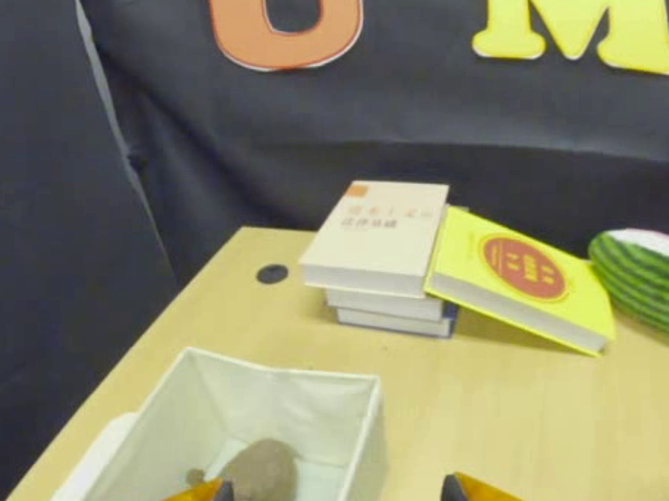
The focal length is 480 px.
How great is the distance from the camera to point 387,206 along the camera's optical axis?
681mm

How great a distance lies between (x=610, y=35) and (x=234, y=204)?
31.11 inches

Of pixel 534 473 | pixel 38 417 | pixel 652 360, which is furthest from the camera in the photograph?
pixel 38 417

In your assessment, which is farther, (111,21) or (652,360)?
(111,21)

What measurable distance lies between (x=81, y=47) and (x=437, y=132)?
73.3cm

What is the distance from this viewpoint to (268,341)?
25.26 inches

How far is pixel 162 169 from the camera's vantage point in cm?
95.9

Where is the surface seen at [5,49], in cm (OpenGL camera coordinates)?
(-61.9, 46.7, -68.0)

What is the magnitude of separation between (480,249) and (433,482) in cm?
32.9

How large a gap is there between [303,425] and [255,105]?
2.094 feet

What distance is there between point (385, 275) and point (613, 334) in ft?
0.990

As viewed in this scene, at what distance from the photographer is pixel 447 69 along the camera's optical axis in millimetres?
690

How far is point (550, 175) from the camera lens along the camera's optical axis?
2.388ft

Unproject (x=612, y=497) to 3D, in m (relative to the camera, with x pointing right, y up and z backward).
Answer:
(0.284, -0.275, -0.365)

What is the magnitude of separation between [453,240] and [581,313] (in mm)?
195

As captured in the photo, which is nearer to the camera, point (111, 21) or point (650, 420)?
point (650, 420)

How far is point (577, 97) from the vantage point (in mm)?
646

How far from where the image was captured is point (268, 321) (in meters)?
0.677

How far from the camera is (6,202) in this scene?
78.7 centimetres

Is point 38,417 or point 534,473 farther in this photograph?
point 38,417

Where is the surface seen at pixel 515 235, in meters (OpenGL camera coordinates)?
(0.250, 0.028, -0.638)

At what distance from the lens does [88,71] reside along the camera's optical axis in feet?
2.771

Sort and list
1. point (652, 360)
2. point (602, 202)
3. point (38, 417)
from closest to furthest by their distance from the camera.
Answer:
point (652, 360) < point (602, 202) < point (38, 417)
